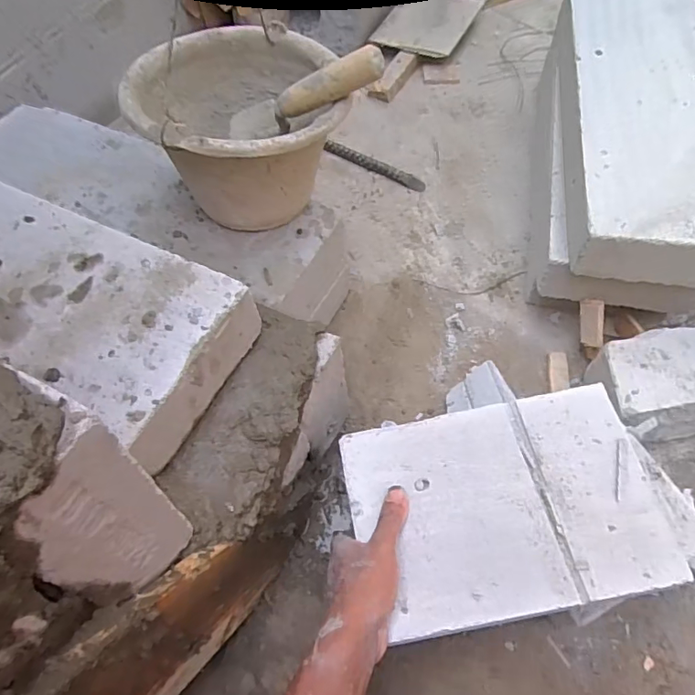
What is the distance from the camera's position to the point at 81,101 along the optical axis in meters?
1.02

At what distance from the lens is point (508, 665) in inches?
23.01

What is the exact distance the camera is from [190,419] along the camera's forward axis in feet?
1.62

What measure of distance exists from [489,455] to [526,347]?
1.047ft

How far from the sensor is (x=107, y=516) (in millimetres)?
308

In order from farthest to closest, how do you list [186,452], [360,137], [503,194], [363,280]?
[360,137] > [503,194] > [363,280] > [186,452]

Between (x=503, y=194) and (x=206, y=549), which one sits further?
(x=503, y=194)

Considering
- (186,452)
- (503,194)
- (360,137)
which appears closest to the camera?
(186,452)

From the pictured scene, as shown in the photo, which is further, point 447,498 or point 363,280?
point 363,280

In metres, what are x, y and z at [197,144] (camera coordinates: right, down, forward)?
(-0.156, -0.211, 0.541)

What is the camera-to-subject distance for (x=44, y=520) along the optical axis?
0.857 feet

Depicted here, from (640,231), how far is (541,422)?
10.19 inches

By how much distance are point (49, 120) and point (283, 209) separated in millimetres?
502

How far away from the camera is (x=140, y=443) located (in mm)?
431

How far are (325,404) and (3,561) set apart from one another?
41.0 centimetres

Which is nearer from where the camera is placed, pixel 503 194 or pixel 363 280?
pixel 363 280

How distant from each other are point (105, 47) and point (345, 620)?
1111mm

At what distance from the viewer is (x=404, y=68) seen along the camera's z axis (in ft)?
3.85

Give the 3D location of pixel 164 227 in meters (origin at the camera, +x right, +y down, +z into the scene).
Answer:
(-0.253, -0.166, 0.722)

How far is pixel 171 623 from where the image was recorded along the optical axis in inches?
16.09

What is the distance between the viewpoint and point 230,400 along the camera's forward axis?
517 mm

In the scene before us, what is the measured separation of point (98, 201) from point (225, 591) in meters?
0.57

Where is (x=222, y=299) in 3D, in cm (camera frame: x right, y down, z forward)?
(-11.7, -4.5, 49.0)
